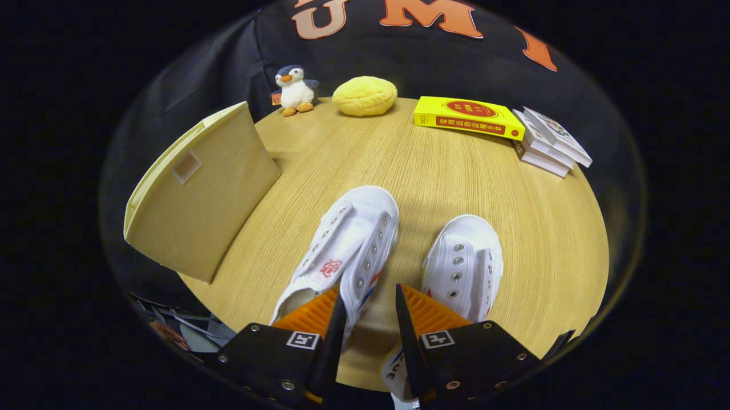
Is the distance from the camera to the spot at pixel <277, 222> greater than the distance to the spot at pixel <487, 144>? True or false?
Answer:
false
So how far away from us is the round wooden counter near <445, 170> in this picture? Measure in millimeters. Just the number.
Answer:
286
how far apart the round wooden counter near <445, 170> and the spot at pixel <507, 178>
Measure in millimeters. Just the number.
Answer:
123
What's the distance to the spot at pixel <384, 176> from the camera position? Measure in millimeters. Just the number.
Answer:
290
